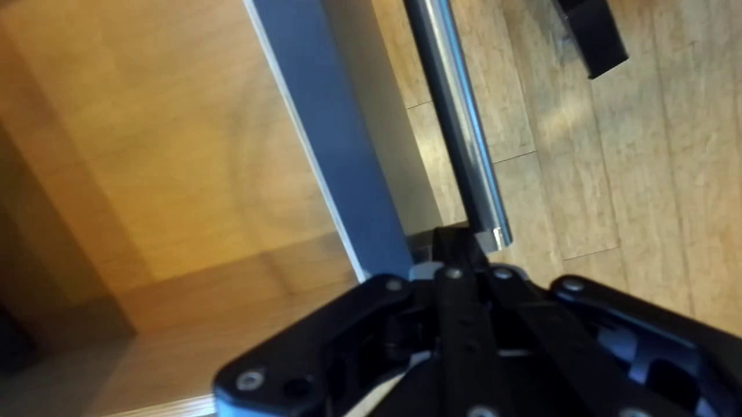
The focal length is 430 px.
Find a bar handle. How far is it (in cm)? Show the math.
Location: (458, 127)
Endpoints: (441, 128), (479, 117)
Span in the image = √((479 - 441)² + (128 - 117)²) = 40 px
Physical span ≈ 1.4 cm
Distance from the camera = focal length · physical span / span in the image = 430 · 1.4 / 40 = 15.1 cm
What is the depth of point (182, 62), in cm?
24.3
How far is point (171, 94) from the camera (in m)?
0.251
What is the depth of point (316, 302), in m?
0.268
